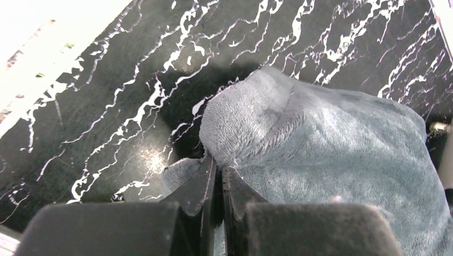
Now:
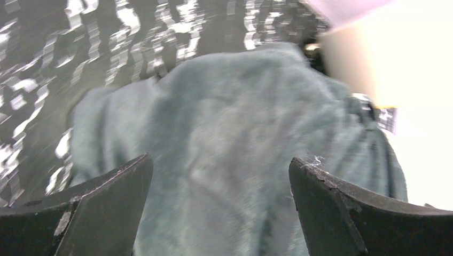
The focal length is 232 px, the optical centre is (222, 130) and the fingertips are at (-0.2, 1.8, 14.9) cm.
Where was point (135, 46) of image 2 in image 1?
[289, 55]
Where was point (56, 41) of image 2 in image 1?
[236, 25]
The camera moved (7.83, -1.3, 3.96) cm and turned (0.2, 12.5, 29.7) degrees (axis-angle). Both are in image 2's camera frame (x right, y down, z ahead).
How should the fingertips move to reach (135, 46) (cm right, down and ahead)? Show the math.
In image 1: (289, 55)
Lens distortion: small
Corrected for the turn = (289, 55) rotated by (-0.2, -12.5, -29.7) degrees = (195, 47)
Disparity in x = 195 - 135 = 60 px
Pixels from centre = 195 - 222 = -27 px
Depth = (focal length * move right - pixels from centre * move ahead) / disparity = (232 * 7.83 - (-27) * 3.96) / 60 = (1816.56 - (-106.92)) / 60 = 1923.48 / 60 = 32.1 cm
Right of the camera ~ -12.2 cm
Down from the camera ~ -11.8 cm
From the fingertips = (right, down, depth) - fingertips = (-12.2, -11.8, 32.1) - (-0.2, 1.8, 14.9) = (-12.0, -13.6, 17.2) cm
Between the fingers? no
